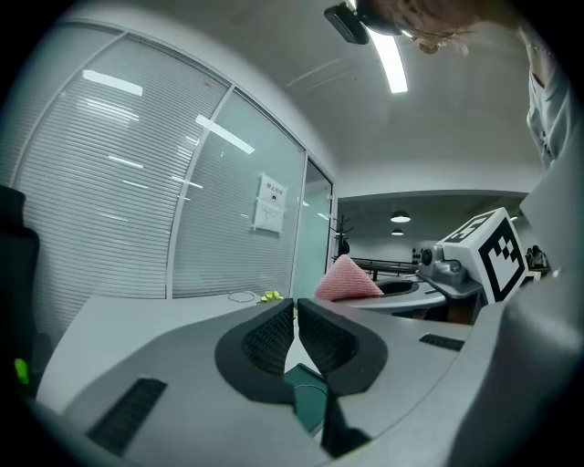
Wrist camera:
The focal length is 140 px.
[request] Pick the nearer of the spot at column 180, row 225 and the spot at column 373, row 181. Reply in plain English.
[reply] Between the spot at column 373, row 181 and the spot at column 180, row 225, the nearer to the camera turns out to be the spot at column 180, row 225.
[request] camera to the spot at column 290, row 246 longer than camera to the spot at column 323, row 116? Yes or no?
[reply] no
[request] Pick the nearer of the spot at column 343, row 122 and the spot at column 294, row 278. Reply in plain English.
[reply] In the depth comparison of the spot at column 343, row 122 and the spot at column 294, row 278, the closer one is the spot at column 294, row 278.
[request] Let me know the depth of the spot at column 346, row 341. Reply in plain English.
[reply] The camera depth at the spot at column 346, row 341 is 0.06 m.
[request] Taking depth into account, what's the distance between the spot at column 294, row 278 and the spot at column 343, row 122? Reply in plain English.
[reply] Measured in 3D, the distance from the spot at column 294, row 278 to the spot at column 343, row 122 is 2.78 m.
